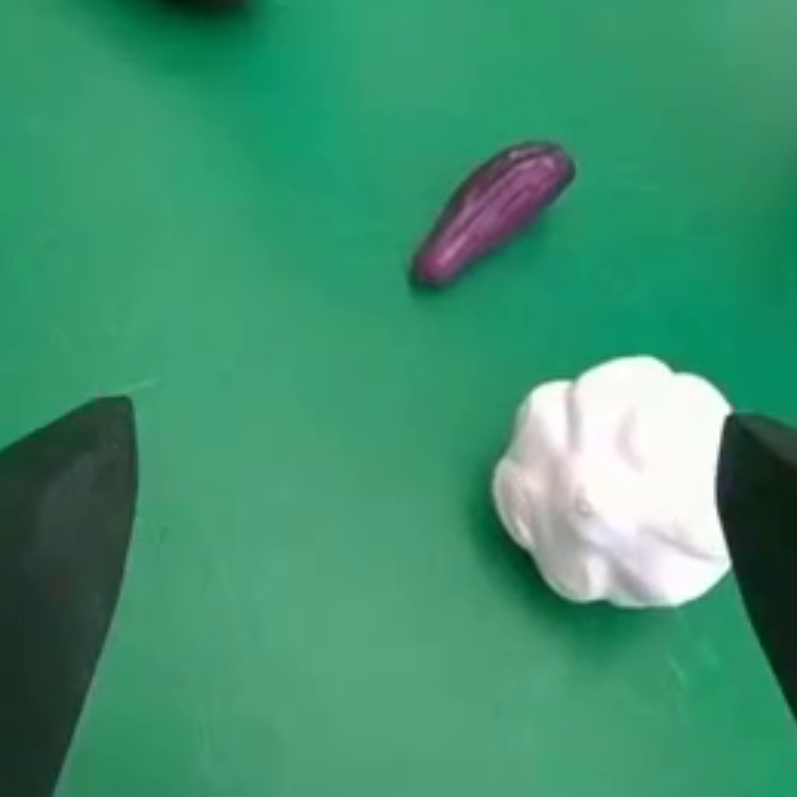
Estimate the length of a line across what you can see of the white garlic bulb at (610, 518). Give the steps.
Actual size ~ 5.5 cm
Edge pixels: (610, 361), (610, 604)
Size in pixels = 604 - 361 = 243 px
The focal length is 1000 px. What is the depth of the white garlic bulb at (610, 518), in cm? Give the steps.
Distance = focal length * actual size / size in pixels = 1000 * 5.5 / 243 = 22.6 cm
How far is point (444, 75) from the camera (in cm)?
33.5
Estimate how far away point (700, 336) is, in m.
0.29
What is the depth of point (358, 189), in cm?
30.5
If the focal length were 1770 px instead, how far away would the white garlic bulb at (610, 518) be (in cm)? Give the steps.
Distance = focal length * actual size / size in pixels = 1770 * 5.5 / 243 = 40.1 cm
